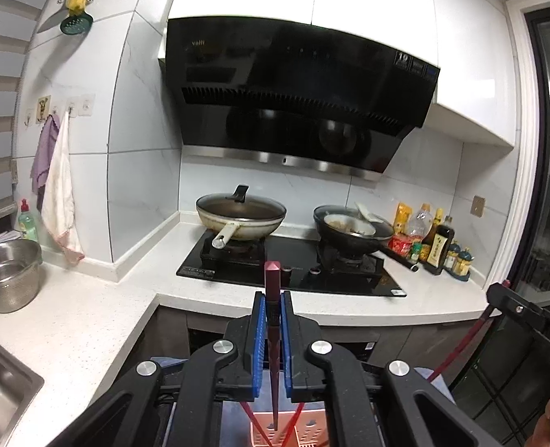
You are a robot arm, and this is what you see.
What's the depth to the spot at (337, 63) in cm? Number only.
63.1
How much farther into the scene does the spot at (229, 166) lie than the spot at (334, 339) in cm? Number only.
42.1
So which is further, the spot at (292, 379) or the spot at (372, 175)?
spot at (372, 175)
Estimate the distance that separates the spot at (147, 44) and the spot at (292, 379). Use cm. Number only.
82.5
